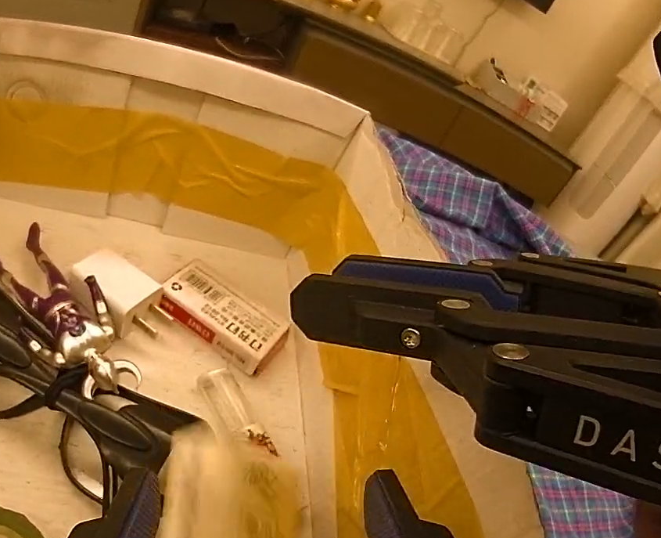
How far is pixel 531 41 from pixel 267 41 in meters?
1.071

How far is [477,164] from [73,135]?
5.471ft

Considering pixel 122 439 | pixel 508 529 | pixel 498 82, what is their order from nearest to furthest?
pixel 508 529
pixel 122 439
pixel 498 82

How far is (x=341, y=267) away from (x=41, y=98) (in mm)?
198

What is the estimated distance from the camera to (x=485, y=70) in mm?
1792

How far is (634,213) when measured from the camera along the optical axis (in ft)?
5.981

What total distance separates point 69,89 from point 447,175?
1.343ft

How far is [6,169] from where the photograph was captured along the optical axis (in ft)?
0.803

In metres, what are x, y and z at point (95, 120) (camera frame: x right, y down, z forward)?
(-0.127, -0.088, 0.240)

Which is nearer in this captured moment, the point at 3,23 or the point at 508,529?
the point at 508,529

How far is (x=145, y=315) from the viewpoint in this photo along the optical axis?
0.236 meters

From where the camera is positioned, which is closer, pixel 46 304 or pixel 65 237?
pixel 46 304

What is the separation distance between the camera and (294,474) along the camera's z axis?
21.5 centimetres

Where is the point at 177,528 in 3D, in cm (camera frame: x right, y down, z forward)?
(-5.0, 8.5, 13.7)

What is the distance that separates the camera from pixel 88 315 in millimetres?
201

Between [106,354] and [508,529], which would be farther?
[106,354]

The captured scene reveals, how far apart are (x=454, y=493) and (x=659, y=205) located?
2.137 metres

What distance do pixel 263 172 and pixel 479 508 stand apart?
0.220 metres

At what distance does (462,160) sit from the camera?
5.632ft

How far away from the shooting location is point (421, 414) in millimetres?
164

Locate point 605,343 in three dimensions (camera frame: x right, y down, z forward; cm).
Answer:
(5.5, 1.2, 8.4)

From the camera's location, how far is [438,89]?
1.512 m

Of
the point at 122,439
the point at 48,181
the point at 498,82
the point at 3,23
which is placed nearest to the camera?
the point at 122,439
